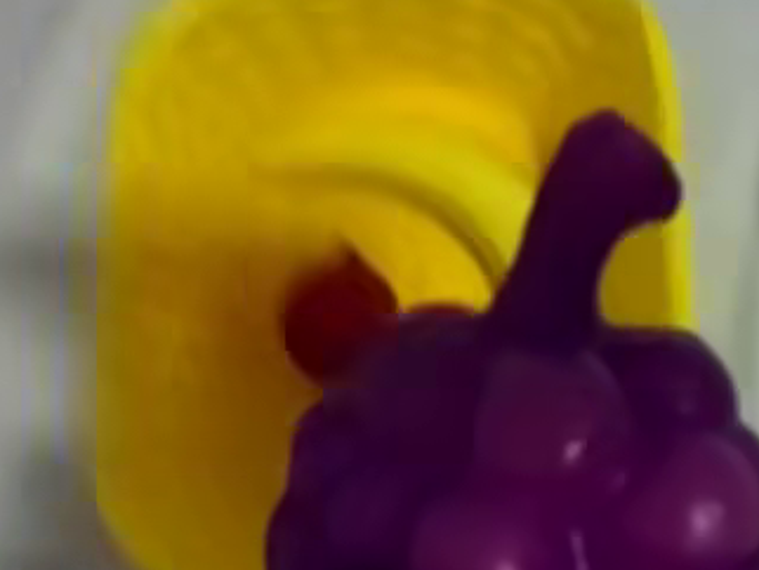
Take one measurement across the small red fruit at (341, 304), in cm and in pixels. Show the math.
Actual size ≈ 4.7 cm
Endpoints: (291, 355), (374, 271)
Size in pixels = √((374 - 291)² + (355 - 271)²) = 118 px
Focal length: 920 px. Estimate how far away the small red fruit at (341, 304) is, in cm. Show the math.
Distance = focal length × actual size / size in pixels = 920 × 4.7 / 118 = 36.6 cm
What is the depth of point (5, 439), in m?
0.389
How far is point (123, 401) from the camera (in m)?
0.283
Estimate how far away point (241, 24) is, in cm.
33.0
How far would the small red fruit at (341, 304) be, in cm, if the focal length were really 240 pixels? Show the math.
Distance = focal length × actual size / size in pixels = 240 × 4.7 / 118 = 9.6 cm
